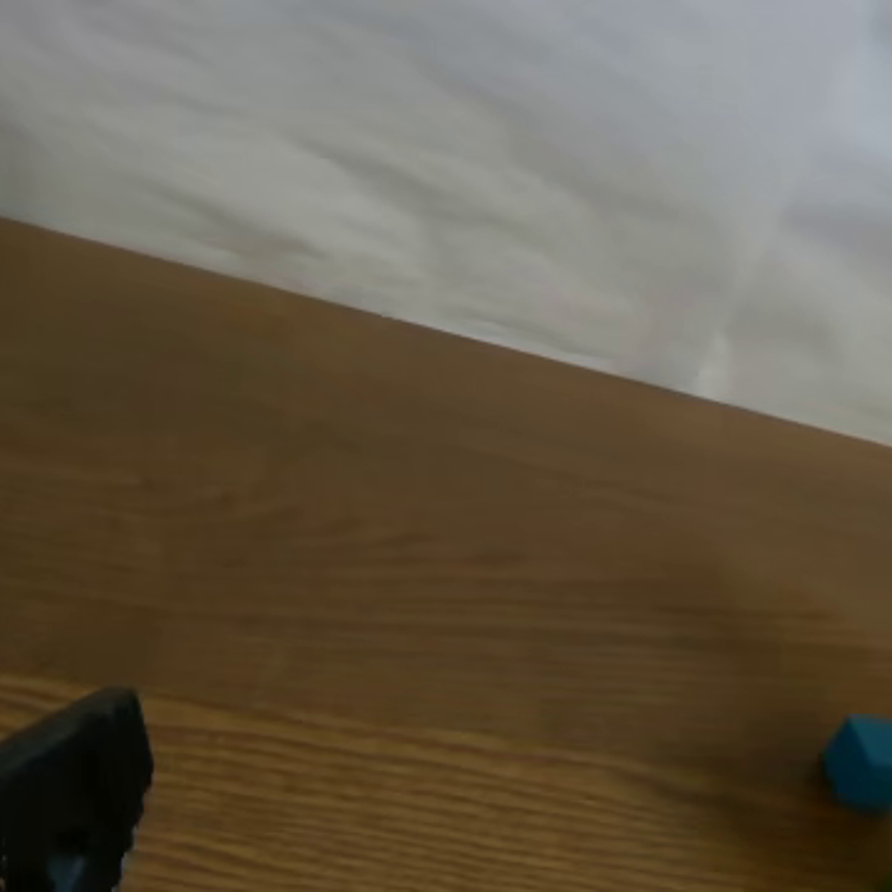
Aligning the TCP with the small blue cube at pixel x=868, y=756 requires a shift to the right.
Measured along the approach axis, the fingertips are short of the small blue cube at pixel x=868, y=756 by eighteen centimetres.
The gripper's vertical error to the small blue cube at pixel x=868, y=756, expressed in its own frame, is nineteen centimetres down.
